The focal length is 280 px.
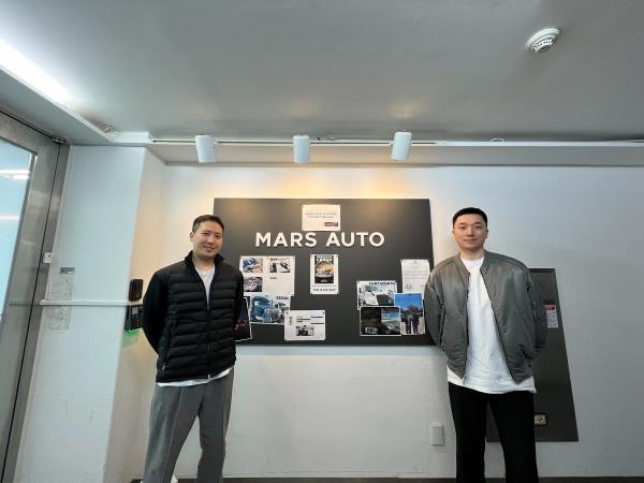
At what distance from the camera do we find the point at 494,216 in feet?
7.71

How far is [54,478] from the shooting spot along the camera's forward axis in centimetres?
175

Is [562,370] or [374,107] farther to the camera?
[562,370]

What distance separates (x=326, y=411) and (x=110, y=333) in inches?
63.6

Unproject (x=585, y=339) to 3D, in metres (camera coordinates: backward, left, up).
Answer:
(-2.19, -2.04, -0.76)

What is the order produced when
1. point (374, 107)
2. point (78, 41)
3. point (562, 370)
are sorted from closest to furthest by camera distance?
point (78, 41) → point (374, 107) → point (562, 370)

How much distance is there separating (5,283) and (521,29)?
3096 millimetres

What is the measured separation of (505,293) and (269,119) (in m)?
1.87

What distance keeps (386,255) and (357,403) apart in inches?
44.6

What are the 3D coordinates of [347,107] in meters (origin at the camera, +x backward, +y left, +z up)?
(-1.77, -0.16, 0.84)

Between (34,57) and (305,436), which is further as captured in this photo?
(305,436)

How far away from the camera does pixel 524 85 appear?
5.15ft

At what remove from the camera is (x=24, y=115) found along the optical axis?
5.63 ft

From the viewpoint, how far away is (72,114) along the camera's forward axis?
67.7 inches

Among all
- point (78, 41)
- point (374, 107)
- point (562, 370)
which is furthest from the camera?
point (562, 370)

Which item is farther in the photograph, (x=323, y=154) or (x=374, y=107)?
(x=323, y=154)

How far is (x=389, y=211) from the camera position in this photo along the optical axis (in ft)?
7.65

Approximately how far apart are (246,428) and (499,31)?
110 inches

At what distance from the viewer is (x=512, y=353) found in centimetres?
166

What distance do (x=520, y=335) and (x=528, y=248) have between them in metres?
0.96

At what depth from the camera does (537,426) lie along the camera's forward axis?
2.06 meters

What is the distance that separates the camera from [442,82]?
5.11ft

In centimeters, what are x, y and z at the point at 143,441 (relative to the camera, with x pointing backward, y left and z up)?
(-205, 130, -146)
